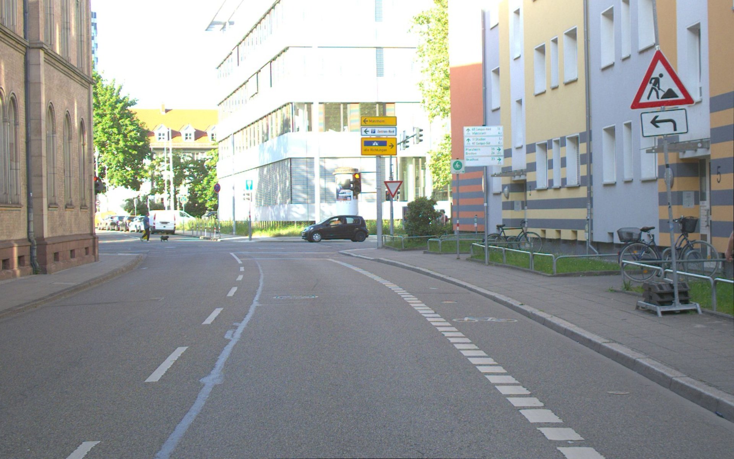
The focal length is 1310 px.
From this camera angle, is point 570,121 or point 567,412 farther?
point 570,121

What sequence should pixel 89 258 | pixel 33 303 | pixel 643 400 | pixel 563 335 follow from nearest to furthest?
1. pixel 643 400
2. pixel 563 335
3. pixel 33 303
4. pixel 89 258

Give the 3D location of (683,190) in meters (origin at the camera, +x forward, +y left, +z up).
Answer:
(26.27, -6.39, 0.68)

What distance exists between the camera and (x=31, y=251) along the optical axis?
32.4m

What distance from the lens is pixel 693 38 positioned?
25636 millimetres

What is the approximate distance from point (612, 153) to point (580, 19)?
4.61 metres

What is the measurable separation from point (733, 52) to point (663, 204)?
17.1ft

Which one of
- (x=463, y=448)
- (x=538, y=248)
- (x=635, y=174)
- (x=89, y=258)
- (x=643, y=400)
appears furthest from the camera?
(x=89, y=258)

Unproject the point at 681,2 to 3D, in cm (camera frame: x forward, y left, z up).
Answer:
(2621, -633, 441)

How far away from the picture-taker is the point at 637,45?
29801 millimetres

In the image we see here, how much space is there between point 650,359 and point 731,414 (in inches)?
111

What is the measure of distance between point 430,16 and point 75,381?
67.6 meters

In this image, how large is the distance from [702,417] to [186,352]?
6031 millimetres

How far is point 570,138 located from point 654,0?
8087mm

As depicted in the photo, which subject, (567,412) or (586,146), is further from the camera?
(586,146)

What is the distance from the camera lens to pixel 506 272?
29370 mm

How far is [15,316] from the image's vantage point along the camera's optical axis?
20734 millimetres

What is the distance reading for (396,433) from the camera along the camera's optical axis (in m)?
8.82

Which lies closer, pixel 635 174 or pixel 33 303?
pixel 33 303

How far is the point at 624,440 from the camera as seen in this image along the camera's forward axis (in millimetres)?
8677

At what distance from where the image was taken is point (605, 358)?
13582mm

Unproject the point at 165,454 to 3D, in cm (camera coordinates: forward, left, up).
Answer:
(812, 123, -142)

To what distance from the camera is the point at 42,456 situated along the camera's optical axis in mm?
8252
